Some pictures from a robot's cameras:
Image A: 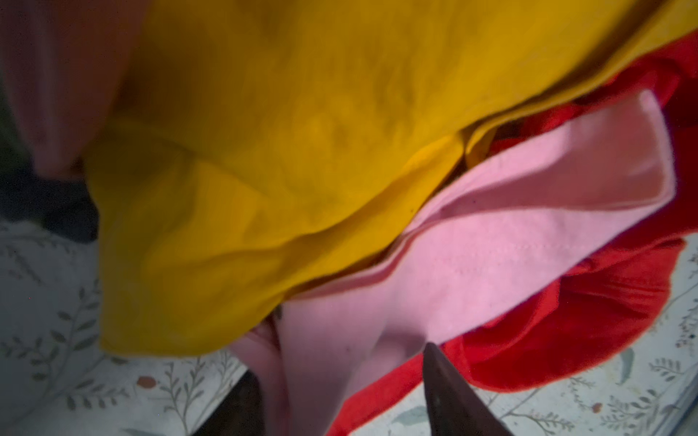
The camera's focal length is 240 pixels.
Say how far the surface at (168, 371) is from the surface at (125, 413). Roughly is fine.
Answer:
1 in.
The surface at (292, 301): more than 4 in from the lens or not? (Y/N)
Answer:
N.
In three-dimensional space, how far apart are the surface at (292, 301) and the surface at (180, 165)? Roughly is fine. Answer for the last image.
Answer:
2 in.
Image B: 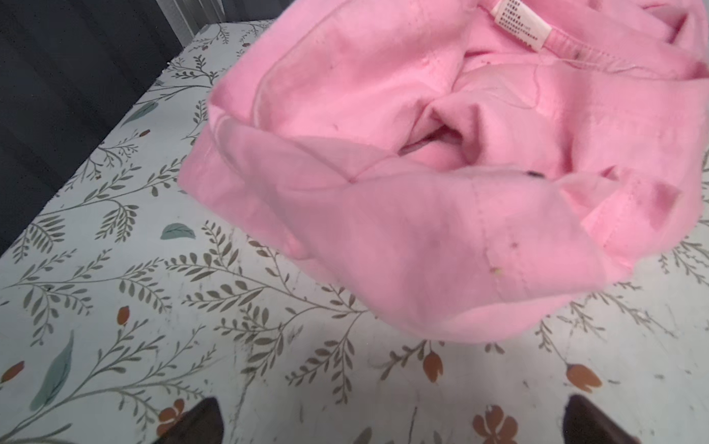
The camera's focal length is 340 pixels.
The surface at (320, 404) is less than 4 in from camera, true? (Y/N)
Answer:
N.
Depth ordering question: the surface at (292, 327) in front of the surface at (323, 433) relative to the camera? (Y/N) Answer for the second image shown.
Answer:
N.
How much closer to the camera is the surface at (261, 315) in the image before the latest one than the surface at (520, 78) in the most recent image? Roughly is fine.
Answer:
3 in.
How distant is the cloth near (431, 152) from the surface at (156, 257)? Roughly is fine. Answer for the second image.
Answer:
6 in.
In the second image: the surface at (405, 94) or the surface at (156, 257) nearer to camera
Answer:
The surface at (405, 94).
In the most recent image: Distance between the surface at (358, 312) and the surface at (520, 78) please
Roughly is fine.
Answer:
5 in.
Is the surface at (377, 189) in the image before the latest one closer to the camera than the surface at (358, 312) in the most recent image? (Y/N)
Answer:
Y.
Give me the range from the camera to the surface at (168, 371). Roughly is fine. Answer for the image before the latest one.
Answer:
5 in.
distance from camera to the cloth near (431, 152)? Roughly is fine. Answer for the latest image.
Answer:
6 in.
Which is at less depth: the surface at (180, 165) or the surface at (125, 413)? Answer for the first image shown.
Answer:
The surface at (180, 165).
